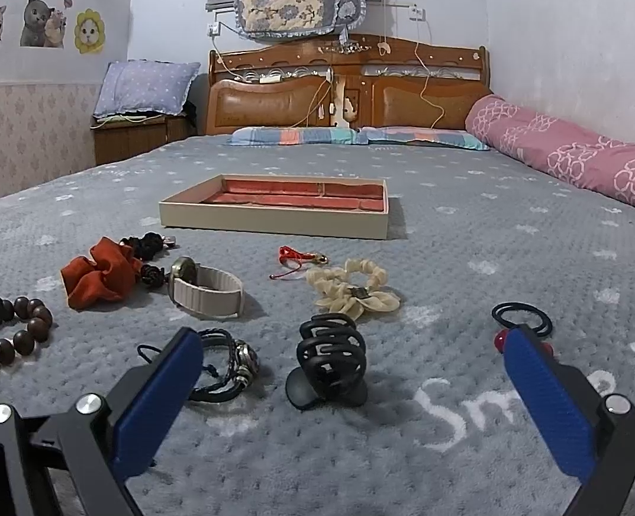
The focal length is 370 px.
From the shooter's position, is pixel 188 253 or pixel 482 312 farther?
pixel 188 253

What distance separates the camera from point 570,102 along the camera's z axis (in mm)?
1104

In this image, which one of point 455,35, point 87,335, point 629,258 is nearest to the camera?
point 87,335

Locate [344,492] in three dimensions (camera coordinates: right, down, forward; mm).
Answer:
(9, 106, 139)

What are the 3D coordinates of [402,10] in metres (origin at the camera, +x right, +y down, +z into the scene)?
(0.511, -1.551, 1.866)

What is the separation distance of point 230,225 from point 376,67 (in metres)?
1.936

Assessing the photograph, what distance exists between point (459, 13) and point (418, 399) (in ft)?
8.075

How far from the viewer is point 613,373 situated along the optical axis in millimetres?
179

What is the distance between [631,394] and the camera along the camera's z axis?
0.157 metres

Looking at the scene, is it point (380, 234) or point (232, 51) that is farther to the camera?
point (232, 51)

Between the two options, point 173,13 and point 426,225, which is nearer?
point 426,225

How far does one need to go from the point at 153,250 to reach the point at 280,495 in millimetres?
342

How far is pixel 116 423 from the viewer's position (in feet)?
0.216

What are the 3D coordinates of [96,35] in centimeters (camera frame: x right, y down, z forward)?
(-149.9, -137.6, 172.6)

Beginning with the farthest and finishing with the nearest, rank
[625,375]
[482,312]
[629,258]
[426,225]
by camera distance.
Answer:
[426,225] → [629,258] → [482,312] → [625,375]

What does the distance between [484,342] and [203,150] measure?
149.5 cm

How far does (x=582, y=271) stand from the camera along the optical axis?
328 millimetres

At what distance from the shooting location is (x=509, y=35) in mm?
1542

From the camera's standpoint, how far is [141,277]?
328 mm

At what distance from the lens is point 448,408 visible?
183mm

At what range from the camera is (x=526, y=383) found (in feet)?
0.294

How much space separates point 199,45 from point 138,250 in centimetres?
227.7

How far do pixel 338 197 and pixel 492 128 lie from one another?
4.265 feet
